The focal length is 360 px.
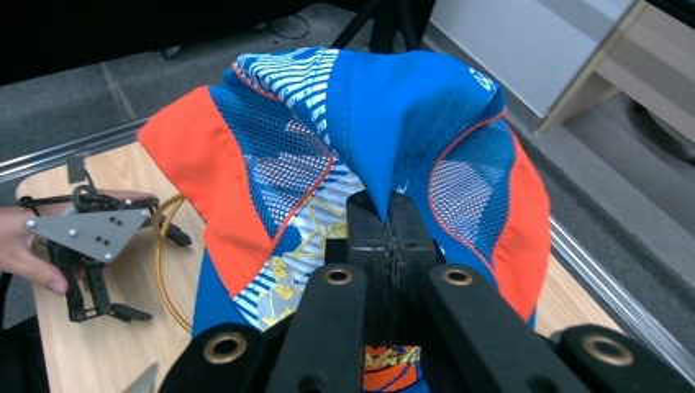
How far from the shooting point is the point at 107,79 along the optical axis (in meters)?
1.41

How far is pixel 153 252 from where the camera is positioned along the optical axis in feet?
1.46

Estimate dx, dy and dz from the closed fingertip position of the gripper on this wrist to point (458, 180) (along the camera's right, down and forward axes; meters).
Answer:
(0.035, -0.012, 0.027)

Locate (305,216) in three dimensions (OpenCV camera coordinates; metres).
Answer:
(-0.015, 0.008, 0.133)

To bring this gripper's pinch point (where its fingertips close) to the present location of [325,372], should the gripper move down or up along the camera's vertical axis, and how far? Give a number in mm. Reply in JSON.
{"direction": "down", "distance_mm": 17}

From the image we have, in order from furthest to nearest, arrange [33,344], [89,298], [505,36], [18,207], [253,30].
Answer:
[253,30], [505,36], [33,344], [89,298], [18,207]

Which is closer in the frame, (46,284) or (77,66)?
(46,284)

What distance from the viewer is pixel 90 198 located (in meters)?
0.34

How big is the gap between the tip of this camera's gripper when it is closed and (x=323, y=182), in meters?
0.03

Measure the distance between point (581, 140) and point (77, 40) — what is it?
198.6 centimetres

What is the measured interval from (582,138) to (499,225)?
5.510 feet

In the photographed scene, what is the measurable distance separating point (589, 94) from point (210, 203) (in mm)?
1700

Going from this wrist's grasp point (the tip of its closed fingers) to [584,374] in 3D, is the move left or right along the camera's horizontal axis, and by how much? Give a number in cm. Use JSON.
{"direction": "right", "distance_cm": 2.6}

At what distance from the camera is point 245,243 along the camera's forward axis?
0.444ft

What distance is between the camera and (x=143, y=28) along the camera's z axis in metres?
1.35

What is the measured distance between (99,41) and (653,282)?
6.909ft

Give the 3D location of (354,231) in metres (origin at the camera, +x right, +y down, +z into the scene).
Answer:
(0.002, 0.009, 0.088)

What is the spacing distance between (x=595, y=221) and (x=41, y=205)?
4.983 feet

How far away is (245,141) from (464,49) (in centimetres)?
170.2

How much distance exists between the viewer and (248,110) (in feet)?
0.47

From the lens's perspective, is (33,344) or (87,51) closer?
(33,344)

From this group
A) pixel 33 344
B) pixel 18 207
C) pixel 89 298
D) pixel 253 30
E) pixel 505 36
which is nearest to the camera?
pixel 18 207

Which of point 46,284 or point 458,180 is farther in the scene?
point 46,284

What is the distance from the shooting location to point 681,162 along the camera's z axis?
4.855ft

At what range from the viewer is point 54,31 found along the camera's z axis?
3.954 ft

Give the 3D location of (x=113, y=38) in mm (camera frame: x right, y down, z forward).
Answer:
(-868, -588, 1316)

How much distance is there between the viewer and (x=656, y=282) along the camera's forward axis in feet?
3.84
